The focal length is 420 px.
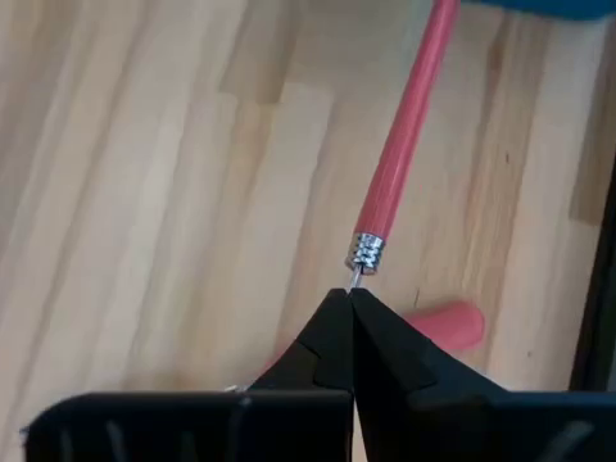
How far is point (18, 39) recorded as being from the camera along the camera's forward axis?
177mm

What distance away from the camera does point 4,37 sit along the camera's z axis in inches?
6.95

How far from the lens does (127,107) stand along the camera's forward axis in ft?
0.582

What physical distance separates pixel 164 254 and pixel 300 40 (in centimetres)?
11.0

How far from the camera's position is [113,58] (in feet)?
0.586

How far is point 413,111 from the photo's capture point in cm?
12.2

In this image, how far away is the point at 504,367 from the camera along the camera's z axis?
0.178 metres

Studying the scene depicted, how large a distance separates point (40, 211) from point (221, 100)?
88mm

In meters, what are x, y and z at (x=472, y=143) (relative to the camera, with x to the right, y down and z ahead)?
(0.074, -0.039, 0.185)

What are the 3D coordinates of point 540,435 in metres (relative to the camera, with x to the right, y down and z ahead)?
(0.019, 0.017, 0.033)

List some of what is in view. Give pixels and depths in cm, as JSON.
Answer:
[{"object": "red-handled fork", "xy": [404, 128], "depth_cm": 12.1}]

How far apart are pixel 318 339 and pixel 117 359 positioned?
12.8cm

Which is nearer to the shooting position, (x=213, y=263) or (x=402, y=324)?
(x=402, y=324)

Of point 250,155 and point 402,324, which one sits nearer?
point 402,324

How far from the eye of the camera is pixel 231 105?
0.591 feet

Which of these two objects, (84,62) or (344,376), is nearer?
(344,376)

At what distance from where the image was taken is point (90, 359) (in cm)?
16.9

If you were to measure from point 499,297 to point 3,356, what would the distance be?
20.8 cm
